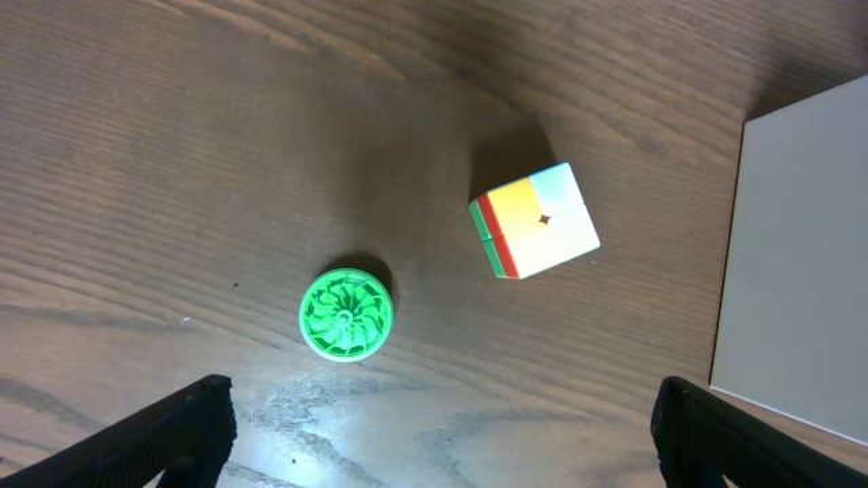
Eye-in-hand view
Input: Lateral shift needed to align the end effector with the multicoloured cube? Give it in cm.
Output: 5.1cm to the right
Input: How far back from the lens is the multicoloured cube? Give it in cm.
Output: 23.2cm
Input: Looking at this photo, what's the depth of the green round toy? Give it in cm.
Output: 24.1cm
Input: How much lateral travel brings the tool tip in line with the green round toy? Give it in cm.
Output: 5.0cm to the left
